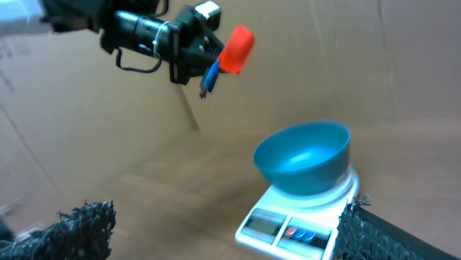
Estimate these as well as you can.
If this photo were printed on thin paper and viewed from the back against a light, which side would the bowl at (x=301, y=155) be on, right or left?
left
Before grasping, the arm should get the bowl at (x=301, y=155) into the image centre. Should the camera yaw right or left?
right
